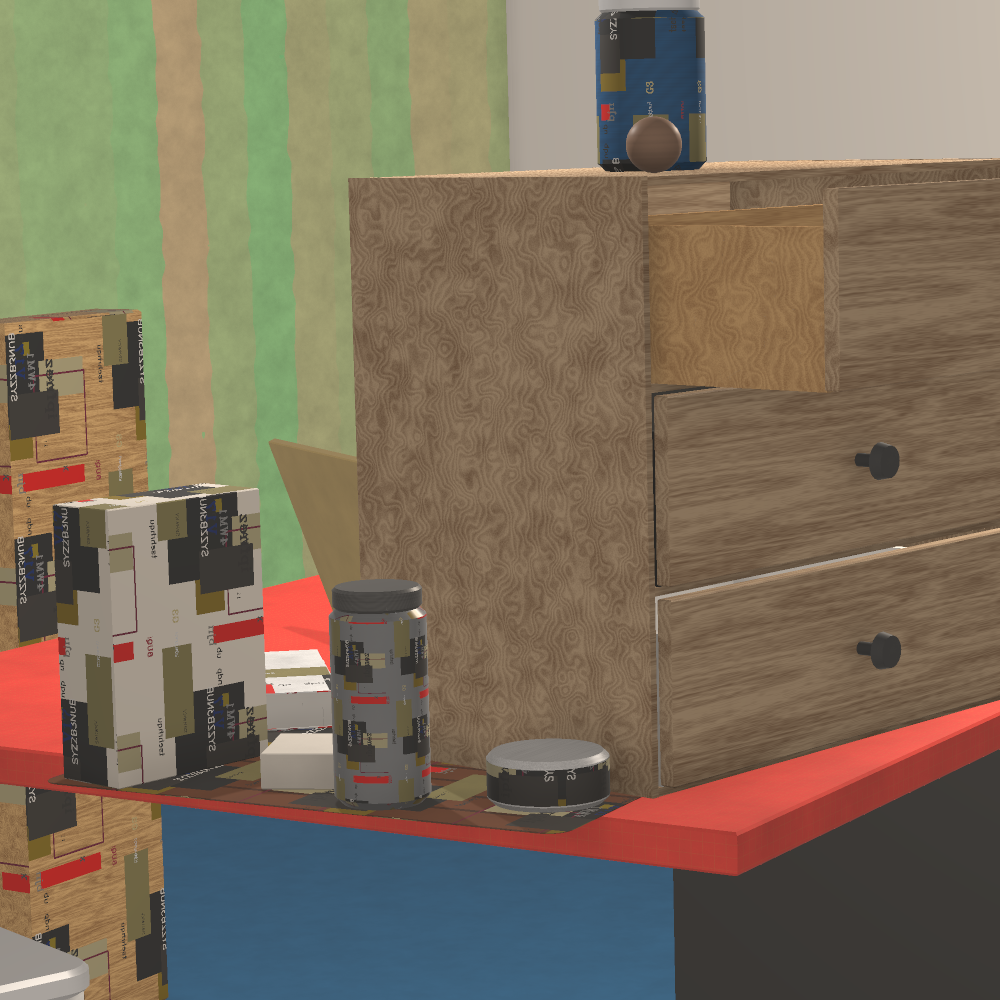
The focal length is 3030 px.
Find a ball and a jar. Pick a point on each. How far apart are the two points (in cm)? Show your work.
Ball: pixel (653, 144), depth: about 212.7 cm
Jar: pixel (650, 76), depth: about 220.3 cm
Gap across the image: about 5.8 cm
Depth gap = 220.3 - 212.7 = 7.6 cm
Total distance = sqrt(gap across the image^2 + depth gap^2) = sqrt(5.8^2 + 7.6^2) = 9.6 cm
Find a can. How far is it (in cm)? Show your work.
Location: (548, 775)
Opposite edges: (487, 776), (609, 776)
Size in the image = 609 - 487 = 122 px
True size: about 8.3 cm
Distance from the camera = focal length * true size / size in the image = 3030 * 8.3 / 122 = 206.1 cm
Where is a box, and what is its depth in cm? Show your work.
Location: (160, 633)
Opposite edges: (155, 490), (167, 777)
Size in the image = sqrt((167 - 155)^2 + (777 - 490)^2) = 287 px
True size: about 20.8 cm
Distance from the camera = focal length * true size / size in the image = 3030 * 20.8 / 287 = 219.6 cm
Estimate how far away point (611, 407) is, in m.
2.070
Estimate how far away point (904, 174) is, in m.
2.427
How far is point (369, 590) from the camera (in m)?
2.056
